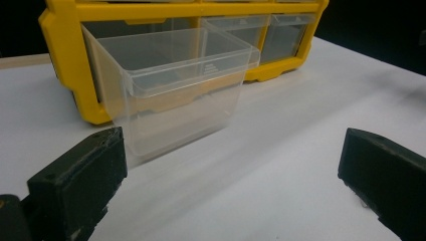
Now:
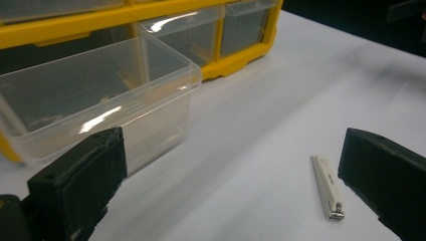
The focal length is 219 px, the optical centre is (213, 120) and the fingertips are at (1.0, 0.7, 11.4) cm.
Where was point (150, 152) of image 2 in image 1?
[196, 131]
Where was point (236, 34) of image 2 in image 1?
[274, 45]
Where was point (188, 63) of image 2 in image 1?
[247, 47]
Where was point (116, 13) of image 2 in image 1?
[187, 6]
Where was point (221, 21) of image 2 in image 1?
[265, 29]
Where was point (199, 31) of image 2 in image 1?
[246, 35]
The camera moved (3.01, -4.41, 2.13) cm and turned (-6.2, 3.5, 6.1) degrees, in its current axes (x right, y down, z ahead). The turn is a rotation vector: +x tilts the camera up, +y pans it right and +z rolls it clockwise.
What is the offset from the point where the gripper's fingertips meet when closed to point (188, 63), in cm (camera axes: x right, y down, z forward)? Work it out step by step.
In image 1: (247, 47)
Lens distortion: small
With the camera's turn undone = (247, 47) rotated by (6.2, -3.5, -6.1) degrees = (225, 18)
Parallax in y = 18 − 63 = -45 px
Pixels from centre = 18 − 120 = -102 px
Depth = (focal length × move down − pixels from centre × move ahead) / parallax = (219 × (-4.41) − (-102) × 2.13) / (-45) = (-965.79 − (-217.26)) / (-45) = -748.53 / (-45) = 16.6 cm
Right of the camera = (x − centre x) × depth / focal length = (188 − 213) × 16.6 / 219 = -1.9 cm
Down from the camera = (y − centre y) × depth / focal length = (63 − 120) × 16.6 / 219 = -4.3 cm
Offset = (right, down, depth) − fingertips = (-1.9, -4.3, 16.6) − (1.0, 0.7, 11.4) = (-2.9, -5.0, 5.2) cm
Would closing now pinch that exact spot? no
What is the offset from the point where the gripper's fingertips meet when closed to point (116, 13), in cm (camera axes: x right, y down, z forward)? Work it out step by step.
In image 1: (187, 6)
Lens distortion: small
With the camera's turn undone = (187, 6) rotated by (6.2, -3.5, -6.1) degrees = (157, -23)
Parallax in x = 157 − 116 = 41 px
Pixels from centre = 157 − 213 = -56 px
Depth = (focal length × move right − pixels from centre × move ahead) / parallax = (219 × 3.01 − (-56) × 2.13) / 41 = (659.19 − (-119.28)) / 41 = 778.47 / 41 = 19.0 cm
Right of the camera = (x − centre x) × depth / focal length = (116 − 213) × 19.0 / 219 = -8.4 cm
Down from the camera = (y − centre y) × depth / focal length = (13 − 120) × 19.0 / 219 = -9.3 cm
Offset = (right, down, depth) − fingertips = (-8.4, -9.3, 19.0) − (1.0, 0.7, 11.4) = (-9.4, -10.0, 7.6) cm
Would closing now pinch that exact spot? no
